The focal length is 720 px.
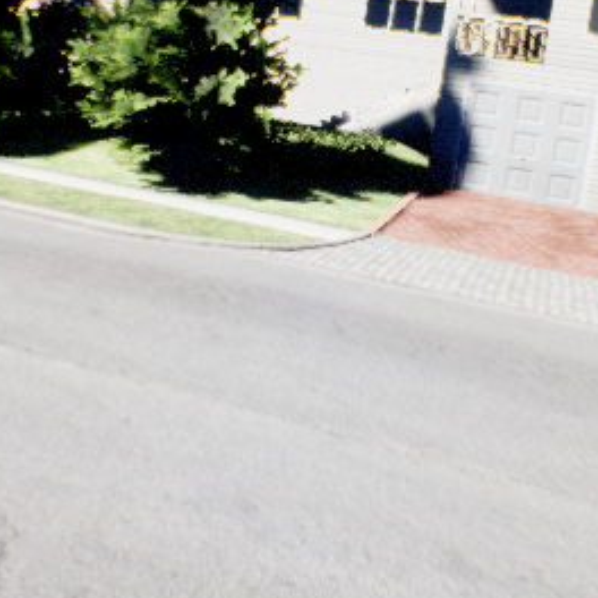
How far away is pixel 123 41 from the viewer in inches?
533

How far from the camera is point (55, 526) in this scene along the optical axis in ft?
14.1

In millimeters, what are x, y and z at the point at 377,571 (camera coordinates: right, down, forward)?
(447, 1398, 4192)

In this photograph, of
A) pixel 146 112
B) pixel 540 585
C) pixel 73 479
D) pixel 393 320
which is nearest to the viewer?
pixel 540 585

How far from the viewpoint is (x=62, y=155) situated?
16.7 meters

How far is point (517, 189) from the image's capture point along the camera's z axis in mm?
17998

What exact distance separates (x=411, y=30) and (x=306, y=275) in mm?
25872

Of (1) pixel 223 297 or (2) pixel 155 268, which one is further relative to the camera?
(2) pixel 155 268

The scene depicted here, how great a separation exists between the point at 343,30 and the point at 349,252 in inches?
573

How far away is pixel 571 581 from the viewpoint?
428 cm

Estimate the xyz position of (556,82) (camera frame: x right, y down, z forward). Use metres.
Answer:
(6.49, -5.44, 16.99)

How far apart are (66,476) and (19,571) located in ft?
2.77

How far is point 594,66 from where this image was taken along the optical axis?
54.4ft

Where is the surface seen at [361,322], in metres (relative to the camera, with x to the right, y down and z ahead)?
(0.73, 0.20, 8.24)

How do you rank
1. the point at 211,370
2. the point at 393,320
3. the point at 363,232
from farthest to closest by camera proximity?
the point at 363,232 > the point at 393,320 > the point at 211,370

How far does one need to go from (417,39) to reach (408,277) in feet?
48.8

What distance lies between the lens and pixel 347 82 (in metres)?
23.8

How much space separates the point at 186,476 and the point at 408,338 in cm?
363

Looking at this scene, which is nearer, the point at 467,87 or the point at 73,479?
the point at 73,479

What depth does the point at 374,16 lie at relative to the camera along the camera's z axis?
32.5 meters

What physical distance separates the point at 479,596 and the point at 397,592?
0.44 metres

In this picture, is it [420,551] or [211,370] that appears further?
[211,370]

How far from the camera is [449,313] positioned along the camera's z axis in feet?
29.6
